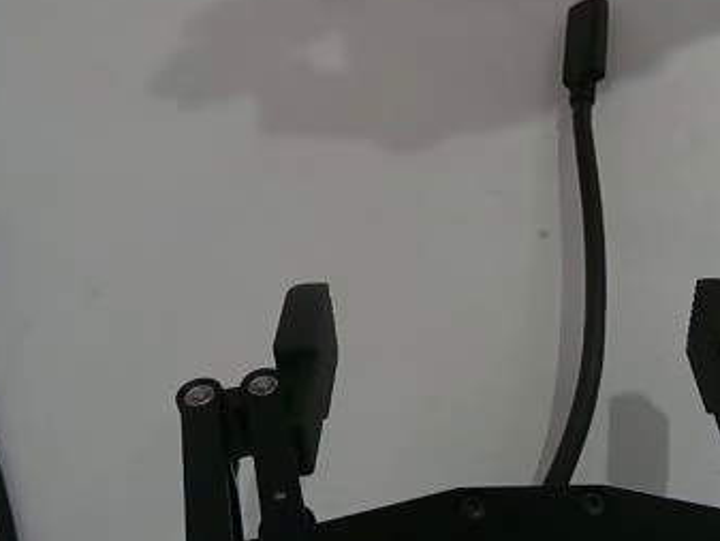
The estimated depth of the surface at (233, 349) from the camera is 0.250m.
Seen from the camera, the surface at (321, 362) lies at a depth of 0.164m.
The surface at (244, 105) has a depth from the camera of 0.292m.
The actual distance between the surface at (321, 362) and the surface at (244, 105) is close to 0.150m.
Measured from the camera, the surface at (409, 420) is 0.225m away.
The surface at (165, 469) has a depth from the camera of 0.240m.
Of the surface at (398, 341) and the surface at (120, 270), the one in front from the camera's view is the surface at (398, 341).
